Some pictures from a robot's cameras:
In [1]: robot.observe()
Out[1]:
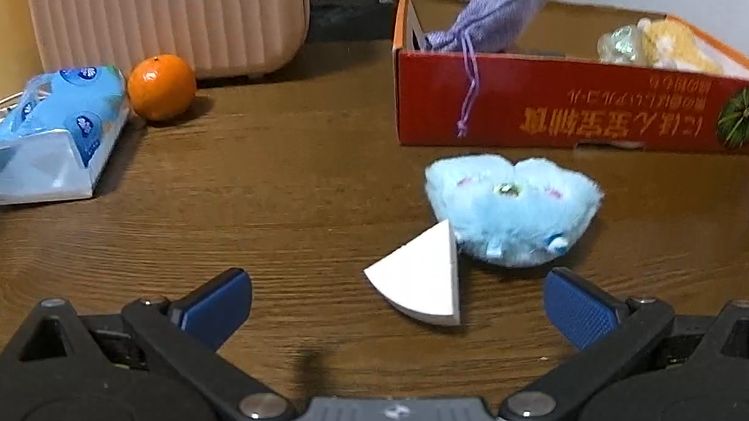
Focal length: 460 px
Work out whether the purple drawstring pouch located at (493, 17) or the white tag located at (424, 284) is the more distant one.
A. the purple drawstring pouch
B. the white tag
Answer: A
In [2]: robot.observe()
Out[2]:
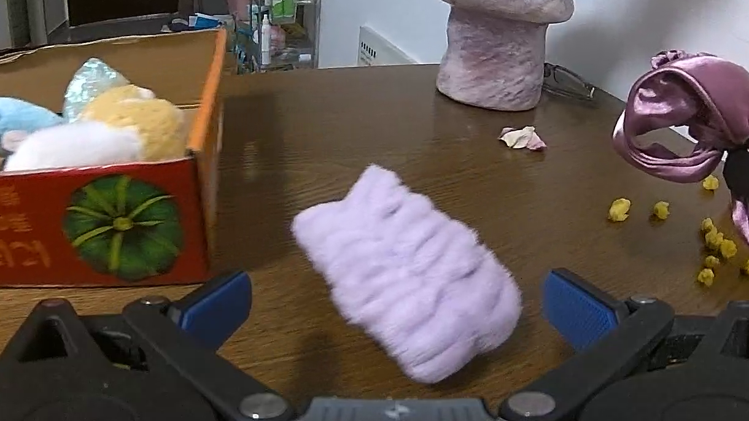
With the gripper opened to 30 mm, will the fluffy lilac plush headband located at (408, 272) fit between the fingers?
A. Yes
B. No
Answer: B
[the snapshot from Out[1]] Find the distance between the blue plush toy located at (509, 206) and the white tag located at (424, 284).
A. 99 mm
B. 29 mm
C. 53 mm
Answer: C
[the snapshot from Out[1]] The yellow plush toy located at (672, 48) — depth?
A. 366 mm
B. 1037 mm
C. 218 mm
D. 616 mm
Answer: A
